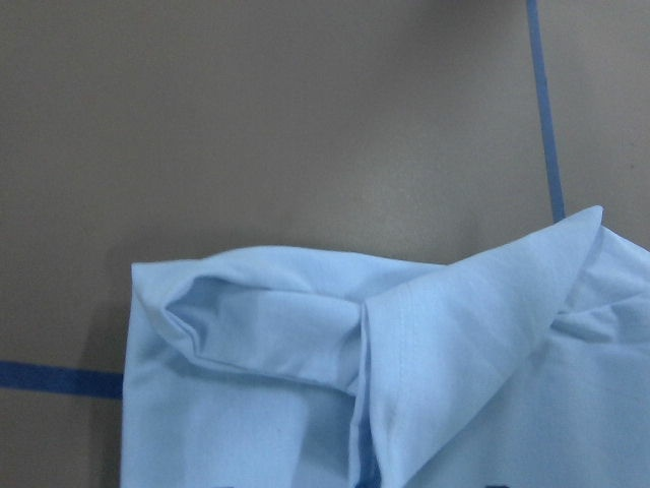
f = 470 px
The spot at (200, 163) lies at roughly 0.236 m from the camera.
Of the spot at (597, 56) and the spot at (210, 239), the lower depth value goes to the spot at (210, 239).
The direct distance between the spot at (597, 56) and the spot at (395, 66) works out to 0.189 m.
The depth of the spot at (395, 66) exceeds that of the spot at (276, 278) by 0.102 m.
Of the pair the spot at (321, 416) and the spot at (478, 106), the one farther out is the spot at (478, 106).
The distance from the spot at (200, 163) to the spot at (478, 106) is 0.187 m.
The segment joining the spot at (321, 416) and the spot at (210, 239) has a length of 0.095 m.
